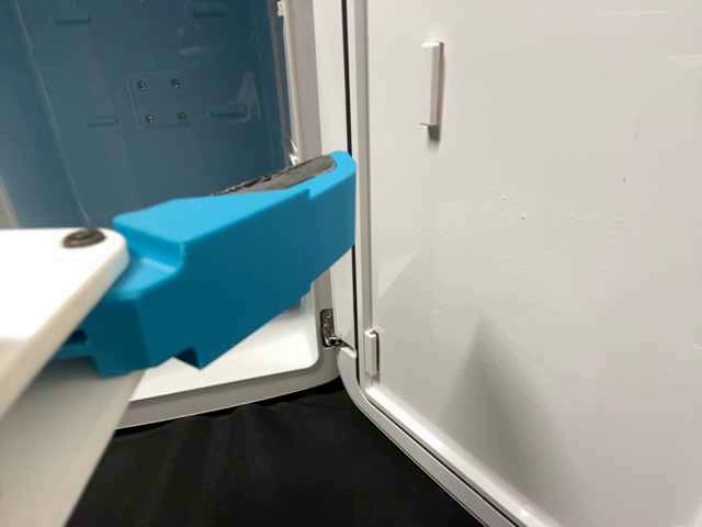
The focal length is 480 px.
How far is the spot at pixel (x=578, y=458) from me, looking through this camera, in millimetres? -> 217
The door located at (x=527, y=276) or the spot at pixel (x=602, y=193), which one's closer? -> spot at pixel (x=602, y=193)
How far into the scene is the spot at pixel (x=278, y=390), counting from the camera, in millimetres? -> 382
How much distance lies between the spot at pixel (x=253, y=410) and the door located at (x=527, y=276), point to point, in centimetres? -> 25
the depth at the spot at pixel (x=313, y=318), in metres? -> 0.37
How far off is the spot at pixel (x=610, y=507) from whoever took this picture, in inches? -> 8
